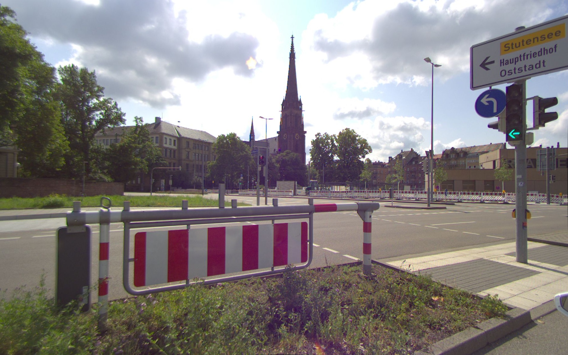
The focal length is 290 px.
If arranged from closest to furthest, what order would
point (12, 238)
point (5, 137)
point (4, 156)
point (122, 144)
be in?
1. point (12, 238)
2. point (5, 137)
3. point (4, 156)
4. point (122, 144)

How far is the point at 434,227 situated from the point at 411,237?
2.71 meters

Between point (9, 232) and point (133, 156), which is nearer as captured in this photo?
point (9, 232)

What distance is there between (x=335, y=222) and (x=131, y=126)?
2409 inches

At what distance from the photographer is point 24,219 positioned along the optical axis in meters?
10.2

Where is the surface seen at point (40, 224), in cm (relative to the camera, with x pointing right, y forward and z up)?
(-794, 940, -139)

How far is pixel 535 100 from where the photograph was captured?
570cm

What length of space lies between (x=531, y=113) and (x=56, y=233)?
37.0 feet

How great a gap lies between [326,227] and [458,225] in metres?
5.16

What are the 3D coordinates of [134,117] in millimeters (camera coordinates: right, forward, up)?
(-30942, 59514, 12289)

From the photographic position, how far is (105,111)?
52.5 meters

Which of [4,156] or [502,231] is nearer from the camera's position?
[502,231]

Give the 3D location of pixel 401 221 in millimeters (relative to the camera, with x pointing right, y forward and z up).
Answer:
(4505, 11331, -1572)

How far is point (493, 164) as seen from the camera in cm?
4641

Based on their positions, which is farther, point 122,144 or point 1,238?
point 122,144

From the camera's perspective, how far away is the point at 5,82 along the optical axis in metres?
14.6

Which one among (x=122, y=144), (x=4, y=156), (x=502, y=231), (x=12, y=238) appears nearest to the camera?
(x=12, y=238)

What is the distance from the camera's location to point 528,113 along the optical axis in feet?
18.8

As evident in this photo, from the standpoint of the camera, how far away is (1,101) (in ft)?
52.1

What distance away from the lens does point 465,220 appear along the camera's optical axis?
12035 mm

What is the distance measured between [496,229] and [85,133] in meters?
62.7

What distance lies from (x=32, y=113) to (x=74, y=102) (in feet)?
71.3

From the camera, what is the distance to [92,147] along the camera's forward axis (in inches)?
2089
